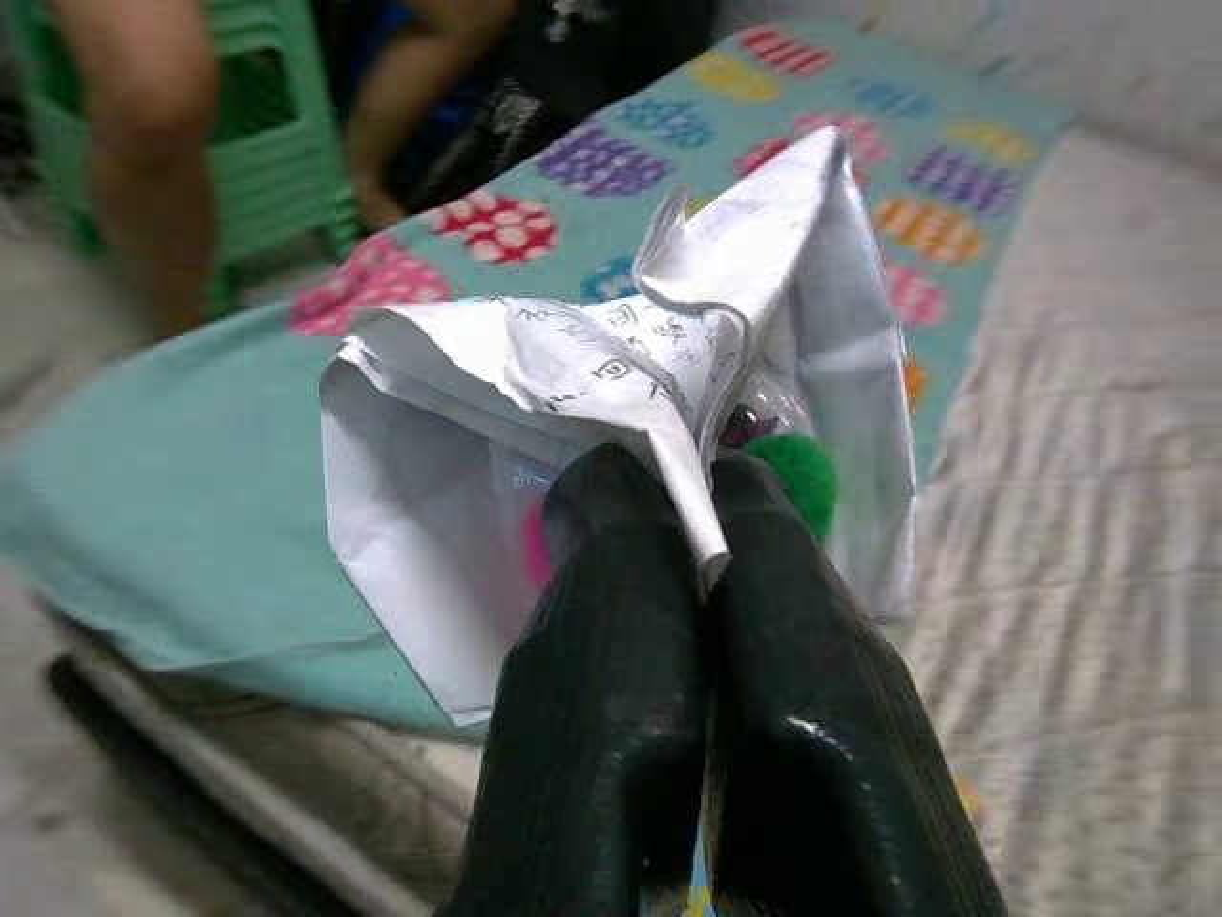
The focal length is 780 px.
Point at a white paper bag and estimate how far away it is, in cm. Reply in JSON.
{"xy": [760, 304], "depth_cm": 11.0}
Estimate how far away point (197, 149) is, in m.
0.797
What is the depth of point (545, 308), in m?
0.111
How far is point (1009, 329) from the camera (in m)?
0.732
